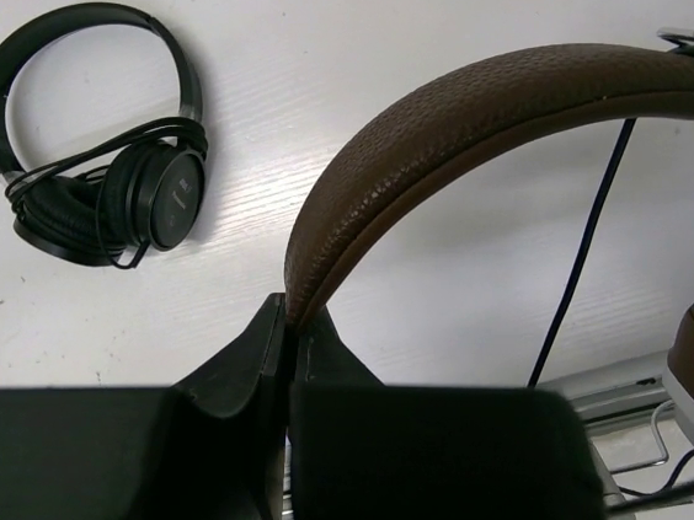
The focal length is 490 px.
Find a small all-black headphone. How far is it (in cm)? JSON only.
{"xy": [138, 200], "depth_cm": 27.2}
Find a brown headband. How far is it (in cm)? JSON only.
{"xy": [507, 101], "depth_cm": 9.5}
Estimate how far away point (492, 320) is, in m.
0.32
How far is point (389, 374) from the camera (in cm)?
33.5
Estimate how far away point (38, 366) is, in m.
0.36
